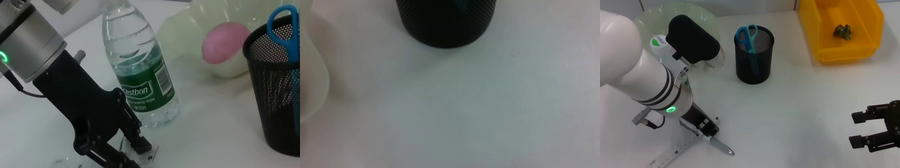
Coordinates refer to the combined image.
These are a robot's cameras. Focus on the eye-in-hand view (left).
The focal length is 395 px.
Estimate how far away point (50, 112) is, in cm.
64.4
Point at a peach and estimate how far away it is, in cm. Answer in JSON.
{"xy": [226, 42], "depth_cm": 48.0}
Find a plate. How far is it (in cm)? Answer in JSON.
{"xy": [203, 14], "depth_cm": 60.7}
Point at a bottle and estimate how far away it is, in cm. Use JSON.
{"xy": [139, 66], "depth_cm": 43.9}
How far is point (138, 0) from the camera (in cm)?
90.9
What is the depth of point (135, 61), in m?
0.437
